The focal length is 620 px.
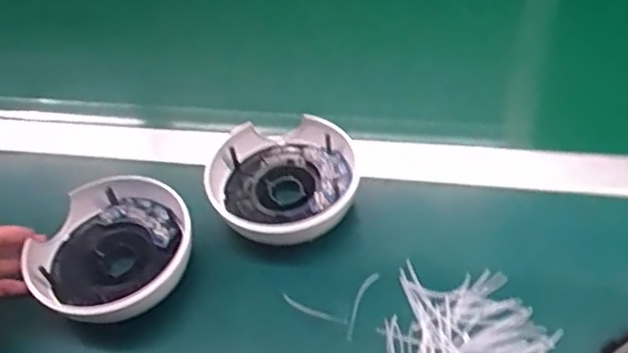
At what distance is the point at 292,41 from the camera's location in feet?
4.069

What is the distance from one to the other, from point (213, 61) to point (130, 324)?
915mm

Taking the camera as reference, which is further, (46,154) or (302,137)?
(46,154)

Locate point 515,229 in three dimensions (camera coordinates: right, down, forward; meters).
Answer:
(0.151, 0.040, 0.468)

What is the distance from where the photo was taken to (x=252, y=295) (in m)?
0.446

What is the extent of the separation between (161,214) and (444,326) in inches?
8.72

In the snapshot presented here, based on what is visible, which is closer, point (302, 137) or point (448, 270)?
point (448, 270)

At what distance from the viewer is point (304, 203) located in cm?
47.8

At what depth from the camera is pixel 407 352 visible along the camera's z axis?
1.349ft

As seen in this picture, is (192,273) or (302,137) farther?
(302,137)

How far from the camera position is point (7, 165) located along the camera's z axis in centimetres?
59.8

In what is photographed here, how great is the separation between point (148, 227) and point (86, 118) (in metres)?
0.173

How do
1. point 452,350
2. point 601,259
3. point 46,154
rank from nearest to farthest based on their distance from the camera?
point 452,350 < point 601,259 < point 46,154

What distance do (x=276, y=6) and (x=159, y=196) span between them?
0.721 metres

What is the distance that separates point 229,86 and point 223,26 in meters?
0.211

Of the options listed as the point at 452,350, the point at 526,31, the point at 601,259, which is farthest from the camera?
the point at 526,31

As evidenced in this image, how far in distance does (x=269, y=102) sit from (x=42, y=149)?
2.841 feet

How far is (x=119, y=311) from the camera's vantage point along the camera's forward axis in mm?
415

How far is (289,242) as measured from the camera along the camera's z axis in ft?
1.506

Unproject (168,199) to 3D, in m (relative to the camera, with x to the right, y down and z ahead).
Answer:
(-0.113, 0.018, 0.481)

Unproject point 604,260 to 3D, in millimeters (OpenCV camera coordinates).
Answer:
(209, 61, 448)

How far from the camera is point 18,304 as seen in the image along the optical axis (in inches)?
18.30

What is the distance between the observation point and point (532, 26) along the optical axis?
1.015 metres
